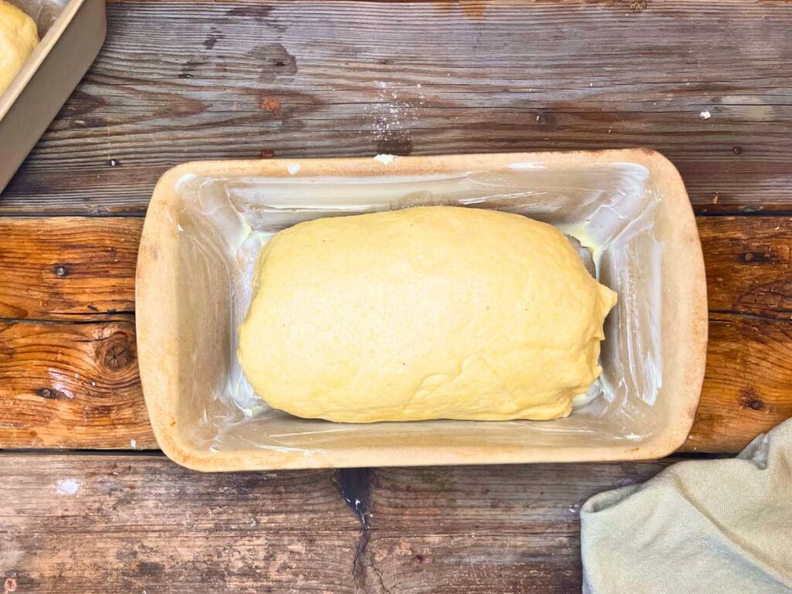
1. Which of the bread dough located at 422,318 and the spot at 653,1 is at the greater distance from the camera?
Farther: the spot at 653,1
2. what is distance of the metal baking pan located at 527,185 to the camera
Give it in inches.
It's roughly 13.7 in from the lens.
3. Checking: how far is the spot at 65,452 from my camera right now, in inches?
Depth: 15.3 in.
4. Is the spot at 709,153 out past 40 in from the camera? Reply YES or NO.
NO.
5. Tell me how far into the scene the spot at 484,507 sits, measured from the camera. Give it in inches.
I'd estimate 15.2 in.
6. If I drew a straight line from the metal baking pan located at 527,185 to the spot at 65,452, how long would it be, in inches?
I'd say 10.9 in.
